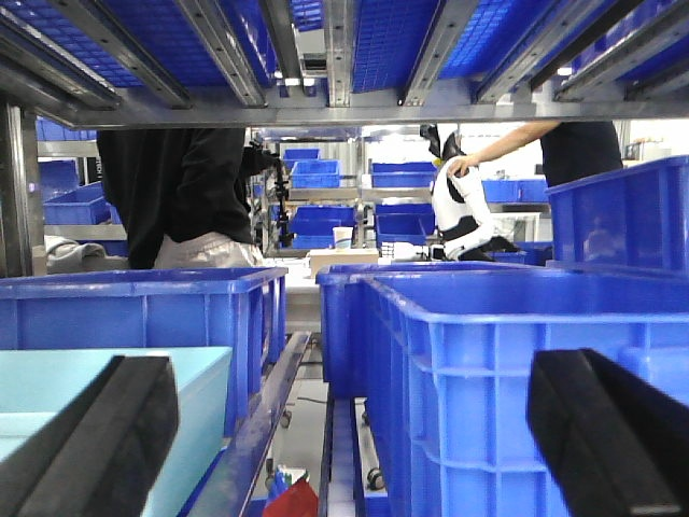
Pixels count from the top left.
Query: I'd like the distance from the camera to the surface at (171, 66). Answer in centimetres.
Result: Maybe 92.5cm.
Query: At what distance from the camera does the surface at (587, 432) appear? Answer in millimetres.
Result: About 98mm.
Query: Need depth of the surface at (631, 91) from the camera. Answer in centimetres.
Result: Close to 103.2cm.
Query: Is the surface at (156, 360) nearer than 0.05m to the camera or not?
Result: No
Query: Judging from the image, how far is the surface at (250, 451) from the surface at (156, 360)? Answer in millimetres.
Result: They're about 419mm apart.
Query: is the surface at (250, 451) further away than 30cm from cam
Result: Yes
